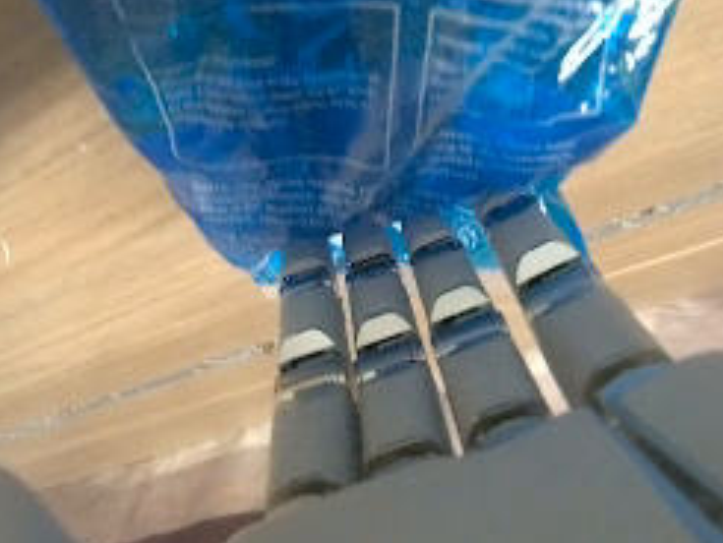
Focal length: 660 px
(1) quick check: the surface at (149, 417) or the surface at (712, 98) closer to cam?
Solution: The surface at (712, 98) is closest.
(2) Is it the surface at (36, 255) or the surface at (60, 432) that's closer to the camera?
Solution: It looks like the surface at (36, 255) is nearer.
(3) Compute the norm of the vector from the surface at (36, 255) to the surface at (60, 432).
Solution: ~11.8 inches
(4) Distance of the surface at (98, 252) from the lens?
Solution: Maybe 8.0 inches.
